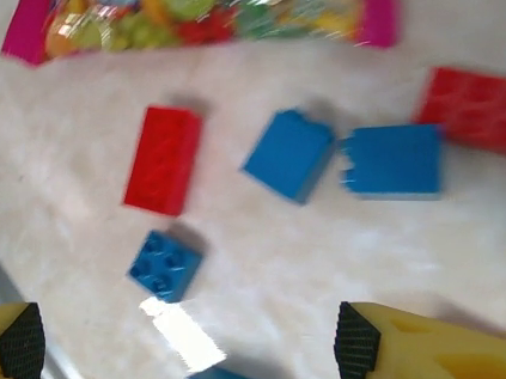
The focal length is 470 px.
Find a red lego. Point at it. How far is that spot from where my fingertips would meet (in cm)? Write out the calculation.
Where the fingertips would meet: pixel (191, 326), depth ≈ 9.3 cm
Red lego: pixel (505, 116), depth ≈ 21.1 cm
Forward = object depth - fingertip depth = 21.1 - 9.3 = 11.8 cm
Right of the fingertips ≈ 14.3 cm
Down from the fingertips ≈ -5.0 cm
Straight-line distance = √(forward² + right² + down²) = √(11.8² + 14.3² + (-5.0)²) = 19.2 cm
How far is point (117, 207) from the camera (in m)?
0.315
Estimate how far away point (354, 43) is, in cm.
24.8
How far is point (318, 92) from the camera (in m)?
0.271
